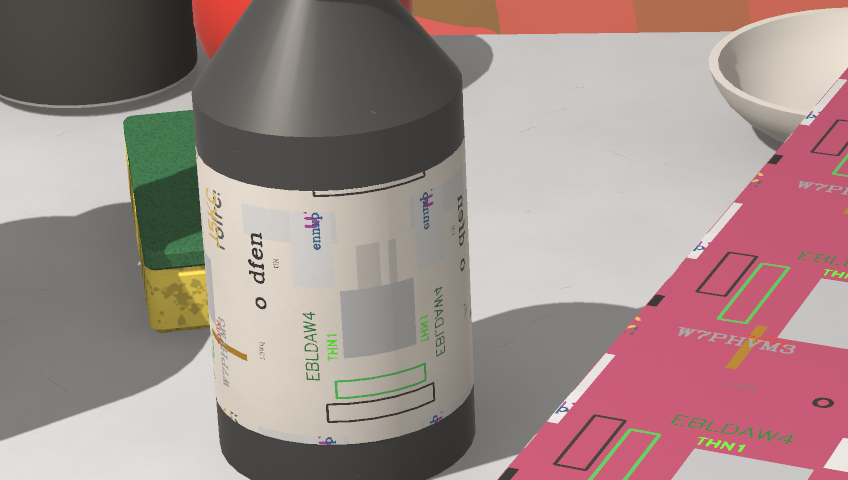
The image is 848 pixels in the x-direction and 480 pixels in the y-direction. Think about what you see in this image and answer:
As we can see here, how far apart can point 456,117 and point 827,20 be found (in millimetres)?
282

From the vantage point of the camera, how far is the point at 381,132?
688mm

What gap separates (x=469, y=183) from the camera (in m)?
0.90

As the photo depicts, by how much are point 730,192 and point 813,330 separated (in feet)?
0.71

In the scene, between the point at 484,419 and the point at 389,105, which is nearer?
the point at 389,105

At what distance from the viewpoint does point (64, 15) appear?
0.95 metres

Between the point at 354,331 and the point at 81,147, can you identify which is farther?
the point at 81,147

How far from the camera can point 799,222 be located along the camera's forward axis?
2.384ft

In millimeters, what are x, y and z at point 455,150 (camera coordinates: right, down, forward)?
(8, -22, 710)

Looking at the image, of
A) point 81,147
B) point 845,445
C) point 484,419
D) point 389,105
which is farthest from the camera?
point 81,147

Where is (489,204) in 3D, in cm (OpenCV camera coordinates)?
(2.0, -1.1, 88.6)

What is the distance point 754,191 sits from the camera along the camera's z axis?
29.33 inches

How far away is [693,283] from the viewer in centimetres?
69.8

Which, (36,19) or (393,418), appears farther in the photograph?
(36,19)

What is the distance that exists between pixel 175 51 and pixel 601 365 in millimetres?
346

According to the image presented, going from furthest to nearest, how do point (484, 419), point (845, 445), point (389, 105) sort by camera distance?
1. point (484, 419)
2. point (389, 105)
3. point (845, 445)

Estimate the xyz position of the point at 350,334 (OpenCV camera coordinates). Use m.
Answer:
(-0.018, 0.023, 0.708)

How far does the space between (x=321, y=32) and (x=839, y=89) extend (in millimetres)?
181

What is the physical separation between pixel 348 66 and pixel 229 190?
0.142ft

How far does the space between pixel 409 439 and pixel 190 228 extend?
0.400 ft

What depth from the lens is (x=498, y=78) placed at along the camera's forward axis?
979 millimetres

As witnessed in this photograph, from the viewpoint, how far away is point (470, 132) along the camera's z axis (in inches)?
36.91

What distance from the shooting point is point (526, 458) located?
62.3 centimetres
